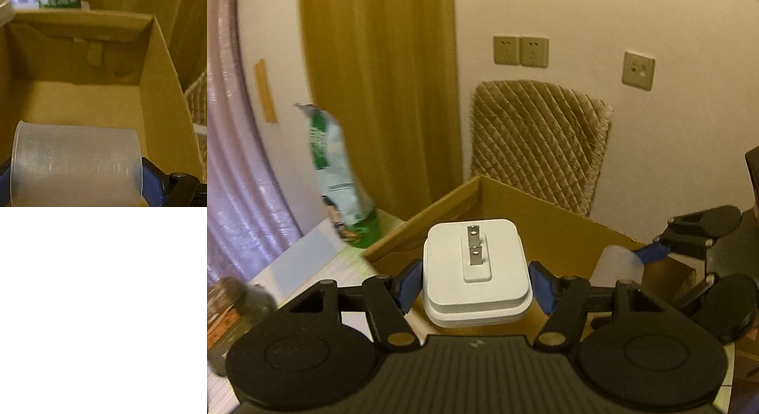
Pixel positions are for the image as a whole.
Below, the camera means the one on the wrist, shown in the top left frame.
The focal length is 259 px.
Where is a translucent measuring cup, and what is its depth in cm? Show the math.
Position in the image: (77, 165)
Endpoints: (11, 165), (141, 167)
Span in the image = sqrt((141 - 11)^2 + (167 - 165)^2) = 130 px
True span ≈ 6.4 cm
Distance = focal length * true span / span in the image = 259 * 6.4 / 130 = 12.8 cm
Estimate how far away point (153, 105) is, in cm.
31.5
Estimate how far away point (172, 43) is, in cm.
77.8
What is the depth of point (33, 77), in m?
0.410
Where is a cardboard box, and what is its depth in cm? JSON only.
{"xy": [165, 75], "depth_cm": 26.9}
